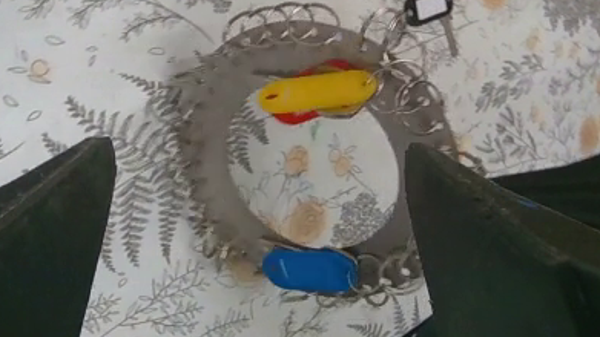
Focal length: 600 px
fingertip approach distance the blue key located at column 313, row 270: 1.2 inches
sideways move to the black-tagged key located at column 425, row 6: right by 4.5 inches
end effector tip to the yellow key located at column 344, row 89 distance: 4.1 inches
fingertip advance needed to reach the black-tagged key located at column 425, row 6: 9.1 inches
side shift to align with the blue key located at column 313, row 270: right by 1.0 inches
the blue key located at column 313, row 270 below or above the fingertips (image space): below
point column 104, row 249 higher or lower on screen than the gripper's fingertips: lower
